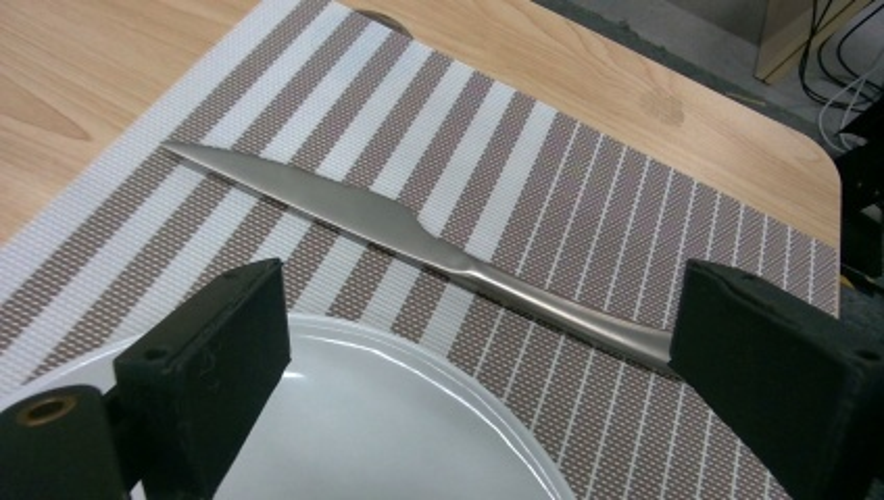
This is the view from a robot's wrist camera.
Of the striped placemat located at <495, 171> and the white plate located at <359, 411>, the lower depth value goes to the white plate.
